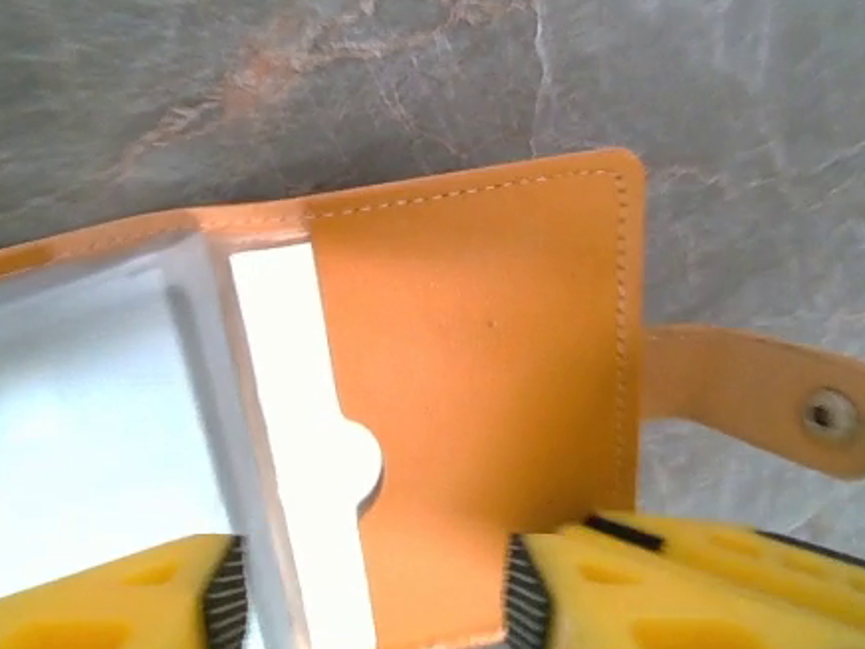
How far ahead, along the approach direction, is the whitish-silver card at pixel (300, 399) from the gripper fingers, in m?
0.045 meters
Say whether the card holder at pixel (477, 358) is less than 0.095 meters from the pincer tips. Reply YES or NO.
YES
Which side of the fingers is the whitish-silver card at pixel (300, 399) on, and how far over, in m?
left: 0.013 meters
